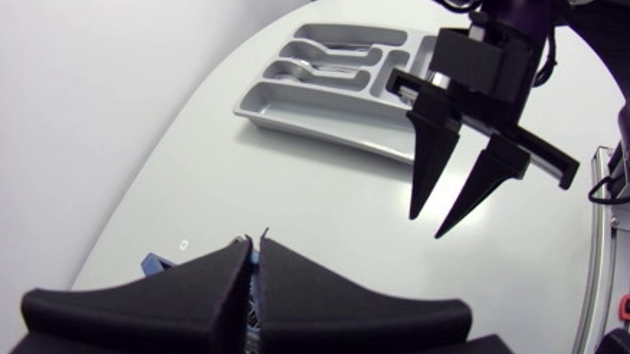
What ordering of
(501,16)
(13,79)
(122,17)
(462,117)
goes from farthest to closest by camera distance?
1. (122,17)
2. (13,79)
3. (462,117)
4. (501,16)

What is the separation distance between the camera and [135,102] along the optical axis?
67.2 centimetres

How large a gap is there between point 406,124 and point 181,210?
43.1 cm

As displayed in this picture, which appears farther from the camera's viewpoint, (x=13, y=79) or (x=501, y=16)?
(x=13, y=79)

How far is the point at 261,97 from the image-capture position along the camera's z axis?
63.4 cm

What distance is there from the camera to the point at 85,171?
0.589 metres

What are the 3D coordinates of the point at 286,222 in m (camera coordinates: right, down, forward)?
(-0.042, 0.069, 0.491)

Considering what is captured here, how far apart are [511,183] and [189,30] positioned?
808mm

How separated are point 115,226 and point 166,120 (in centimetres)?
30.1

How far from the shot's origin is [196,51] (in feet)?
2.608

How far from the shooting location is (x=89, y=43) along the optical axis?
53.3cm

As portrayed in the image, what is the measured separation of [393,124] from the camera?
0.517m

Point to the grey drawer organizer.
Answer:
(291, 108)

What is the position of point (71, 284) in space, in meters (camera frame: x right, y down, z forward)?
(-0.561, 0.267, 0.581)

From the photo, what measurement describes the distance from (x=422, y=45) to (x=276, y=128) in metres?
0.319

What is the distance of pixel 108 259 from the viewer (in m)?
0.576

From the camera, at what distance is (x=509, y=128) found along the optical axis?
185 millimetres

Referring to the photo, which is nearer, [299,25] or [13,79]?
[13,79]
